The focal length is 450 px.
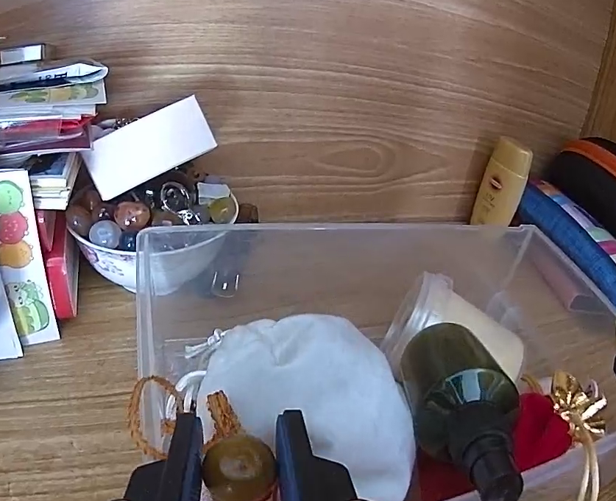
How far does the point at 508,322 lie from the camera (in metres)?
0.306

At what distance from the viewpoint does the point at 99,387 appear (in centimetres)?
21.1

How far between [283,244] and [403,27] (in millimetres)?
219

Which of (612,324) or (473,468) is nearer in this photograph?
(473,468)

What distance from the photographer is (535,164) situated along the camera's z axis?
1.508ft

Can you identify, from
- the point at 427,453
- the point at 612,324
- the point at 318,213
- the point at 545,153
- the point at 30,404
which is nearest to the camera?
the point at 427,453

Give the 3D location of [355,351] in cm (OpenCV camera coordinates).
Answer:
(1.7, 3.4, 15.5)

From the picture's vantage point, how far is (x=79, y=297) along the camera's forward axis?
0.266 meters

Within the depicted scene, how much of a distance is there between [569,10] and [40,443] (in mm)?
564

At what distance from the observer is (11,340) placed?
0.680ft

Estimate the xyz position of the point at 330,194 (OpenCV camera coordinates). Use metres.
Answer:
(0.019, -0.047, 0.385)

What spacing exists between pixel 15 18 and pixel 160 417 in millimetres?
264

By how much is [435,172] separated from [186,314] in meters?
0.275

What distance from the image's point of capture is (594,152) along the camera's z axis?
0.385m

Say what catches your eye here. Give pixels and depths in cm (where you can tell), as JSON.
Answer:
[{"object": "green bottle", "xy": [459, 396], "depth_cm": 14.2}, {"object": "clear bin", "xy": [163, 308]}]

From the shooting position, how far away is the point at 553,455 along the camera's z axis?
141mm

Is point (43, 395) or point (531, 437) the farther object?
point (43, 395)

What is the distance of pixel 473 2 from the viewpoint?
333mm
